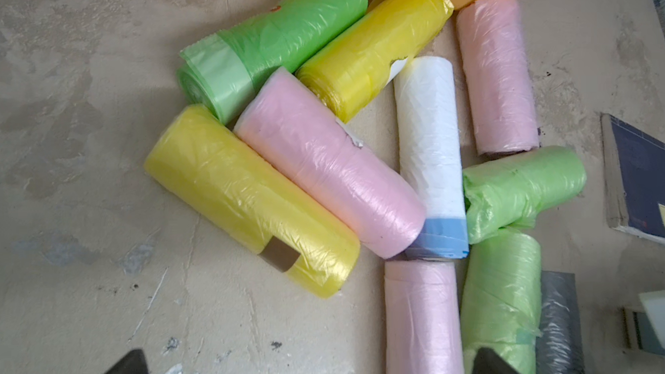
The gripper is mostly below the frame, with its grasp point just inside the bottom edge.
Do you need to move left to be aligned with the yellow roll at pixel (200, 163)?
Yes.

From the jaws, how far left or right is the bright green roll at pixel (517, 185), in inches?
6.3in to the right.

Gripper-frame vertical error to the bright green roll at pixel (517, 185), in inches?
1.4in down.

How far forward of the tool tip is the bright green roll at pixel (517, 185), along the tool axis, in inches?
6.4in.

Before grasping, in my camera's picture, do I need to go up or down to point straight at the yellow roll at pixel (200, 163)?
Up.

